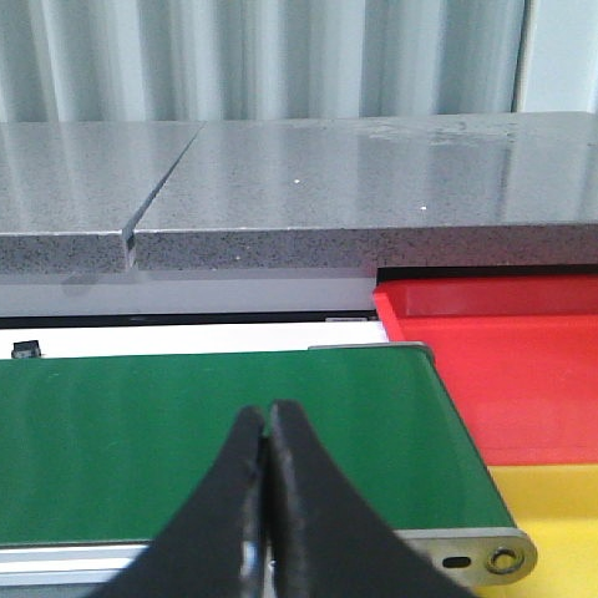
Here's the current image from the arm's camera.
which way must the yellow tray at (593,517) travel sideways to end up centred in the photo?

Left

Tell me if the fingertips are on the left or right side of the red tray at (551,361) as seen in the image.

Left

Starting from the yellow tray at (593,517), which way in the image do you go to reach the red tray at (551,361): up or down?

Up

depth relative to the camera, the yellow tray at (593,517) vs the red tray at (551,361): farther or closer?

Closer

